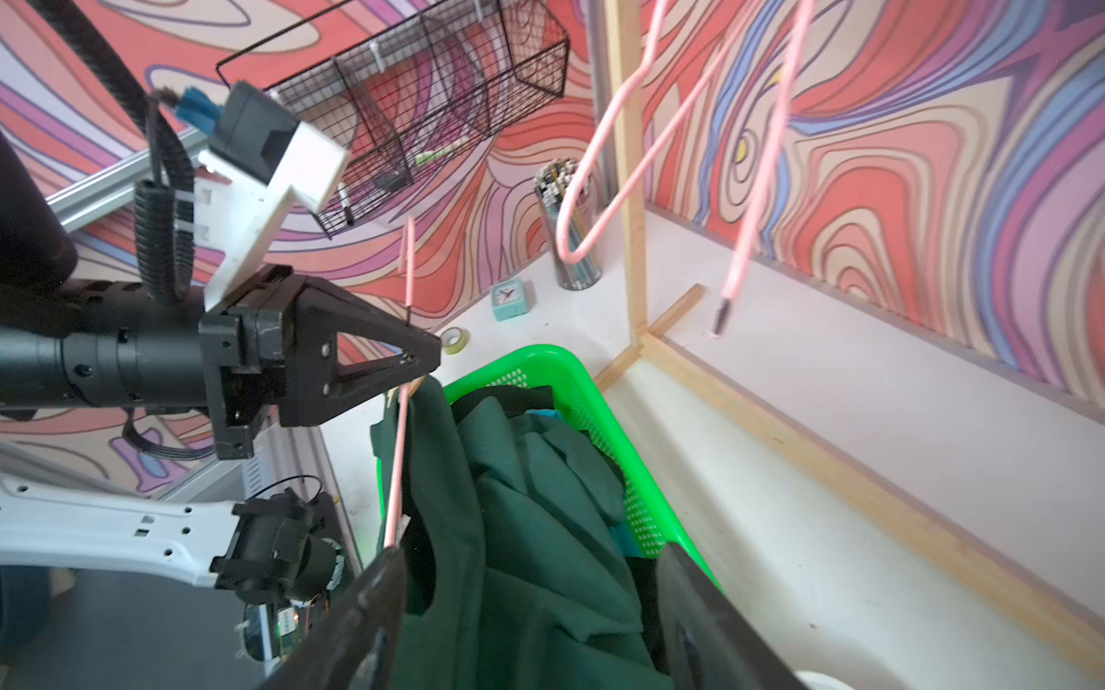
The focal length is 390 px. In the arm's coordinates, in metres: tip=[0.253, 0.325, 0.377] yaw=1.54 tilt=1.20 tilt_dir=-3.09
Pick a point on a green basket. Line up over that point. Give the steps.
Green basket: pixel (538, 365)
Where the gripper would land: (608, 657)
Offset right in the image ≈ -0.061 m
Offset up in the image ≈ 0.292 m
Image right, in the arm's axes = (cos(yaw), sin(yaw)) = (cos(1.54), sin(1.54)) = (0.031, 1.000)
Image up, in the arm's axes = (-sin(yaw), cos(yaw)) = (-1.000, 0.031)
Move = offset right · image right + offset up · image up = -0.061 · (0.031, 1.000) + 0.292 · (-1.000, 0.031) = (-0.294, -0.052) m
New position = tip + move = (0.253, 0.325) + (-0.294, -0.052) = (-0.041, 0.273) m
Length of the move = √((-0.294)² + (-0.052)²) = 0.299 m
Lined up before the move (within 0.02 m)? 0.299 ≥ 0.02, so no
